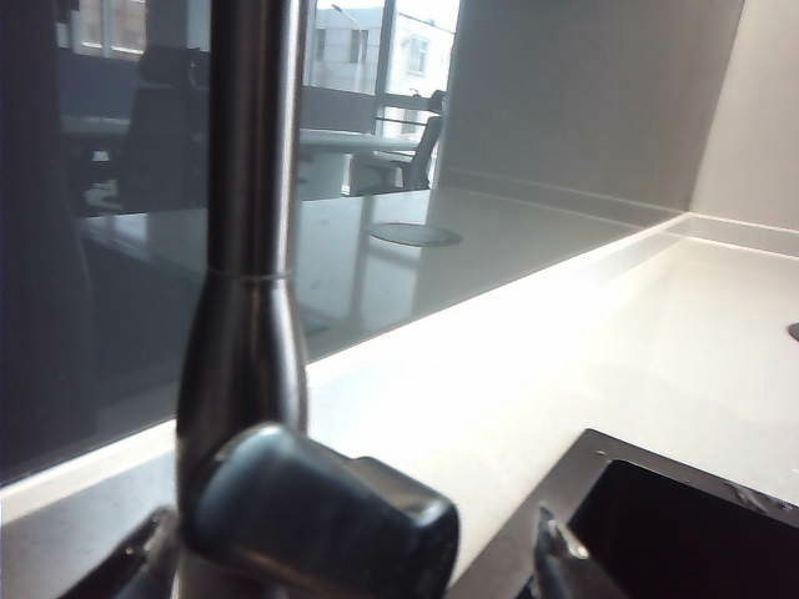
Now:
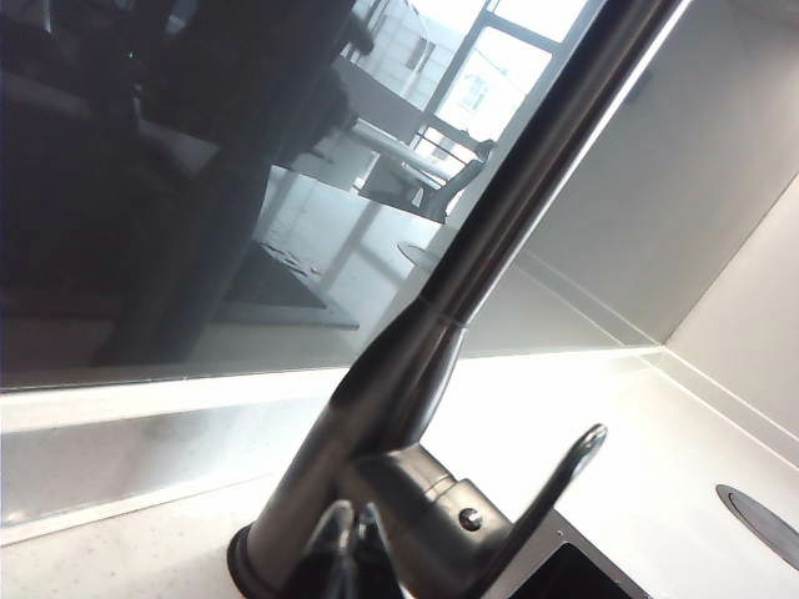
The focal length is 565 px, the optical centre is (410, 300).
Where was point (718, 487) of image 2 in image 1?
[790, 327]
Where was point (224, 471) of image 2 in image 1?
hidden
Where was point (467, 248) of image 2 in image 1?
[229, 182]
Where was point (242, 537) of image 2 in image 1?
out of view
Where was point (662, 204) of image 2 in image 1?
[598, 61]
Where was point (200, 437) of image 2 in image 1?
[92, 525]
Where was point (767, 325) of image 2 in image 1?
[784, 142]
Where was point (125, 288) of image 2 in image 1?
out of view
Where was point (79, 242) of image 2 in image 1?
out of view
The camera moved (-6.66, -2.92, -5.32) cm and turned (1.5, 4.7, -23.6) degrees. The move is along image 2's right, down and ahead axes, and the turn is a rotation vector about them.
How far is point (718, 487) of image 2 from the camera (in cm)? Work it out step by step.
Same point in image 1: (790, 327)
Lens distortion: small
With the camera's turn undone = (790, 327) rotated by (-1.5, -4.7, 23.6) degrees = (686, 474)
Disparity in x = 686 − 718 = -32 px
Pixels from centre = 686 − 410 = 276 px
Depth = (focal length × move right − pixels from centre × move ahead) / disparity = (565 × (-6.66) − 276 × (-5.32)) / (-32) = (-3762.9 − (-1468.32)) / (-32) = -2294.58 / (-32) = 71.7 cm
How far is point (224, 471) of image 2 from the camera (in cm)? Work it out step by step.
Same point in image 1: hidden, so can't triangulate
Estimated depth ≈ 27.8 cm
